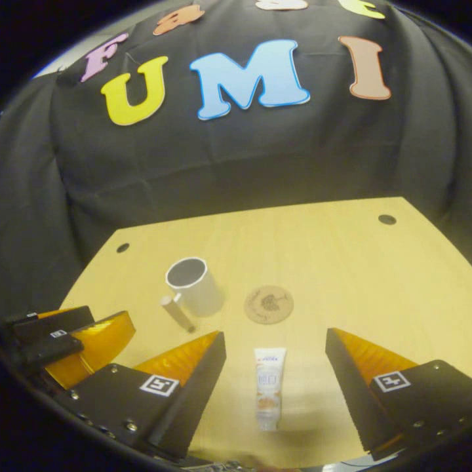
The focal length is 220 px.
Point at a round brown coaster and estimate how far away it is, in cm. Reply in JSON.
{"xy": [269, 303], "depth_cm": 35.8}
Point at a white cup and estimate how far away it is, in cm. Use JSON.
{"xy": [204, 294], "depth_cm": 32.1}
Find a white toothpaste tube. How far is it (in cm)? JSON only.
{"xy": [269, 356], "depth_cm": 27.7}
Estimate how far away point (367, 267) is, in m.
0.382
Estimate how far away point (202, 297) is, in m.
0.322
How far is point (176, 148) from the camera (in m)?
0.581
